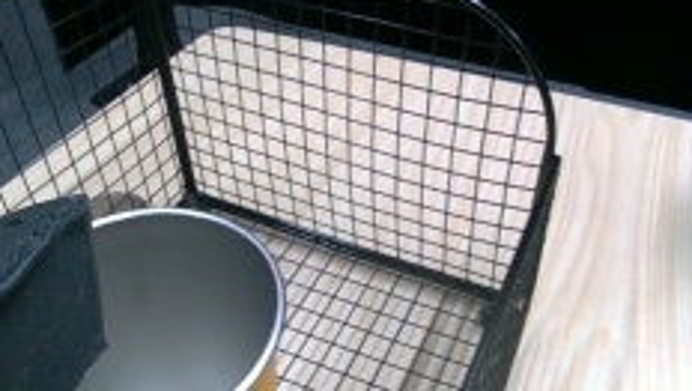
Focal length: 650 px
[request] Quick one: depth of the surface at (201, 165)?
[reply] 0.428 m
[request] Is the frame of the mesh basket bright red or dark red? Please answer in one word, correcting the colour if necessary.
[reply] Black
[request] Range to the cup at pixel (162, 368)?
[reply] 0.236 m
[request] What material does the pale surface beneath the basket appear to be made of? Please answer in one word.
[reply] Wood
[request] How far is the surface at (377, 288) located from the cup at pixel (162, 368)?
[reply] 0.134 m
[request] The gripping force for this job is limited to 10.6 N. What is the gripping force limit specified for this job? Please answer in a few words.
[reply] 10.6 N
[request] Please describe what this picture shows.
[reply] The picture shows a black wire mesh basket on a pale wood-grain surface, with an open cylindrical container with a grey interior inside it and a dark gripper part at the left edge.
